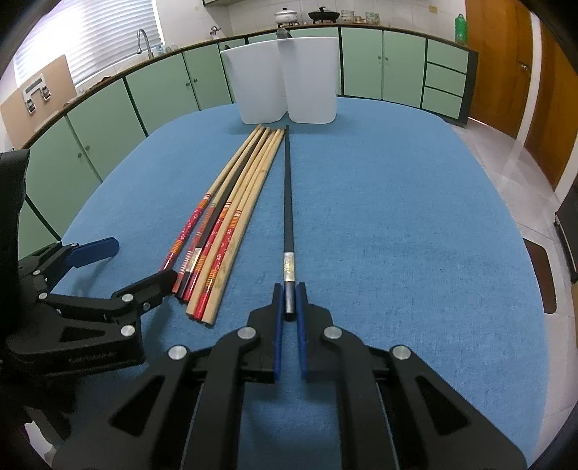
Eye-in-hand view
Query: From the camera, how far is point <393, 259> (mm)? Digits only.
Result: 131
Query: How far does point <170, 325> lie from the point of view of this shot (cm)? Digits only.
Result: 11.8
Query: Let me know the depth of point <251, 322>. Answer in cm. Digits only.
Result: 8.6
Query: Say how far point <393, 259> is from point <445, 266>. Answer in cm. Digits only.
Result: 4.0
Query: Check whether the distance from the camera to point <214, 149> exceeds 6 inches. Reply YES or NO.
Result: YES
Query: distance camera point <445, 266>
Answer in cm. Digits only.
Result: 12.1
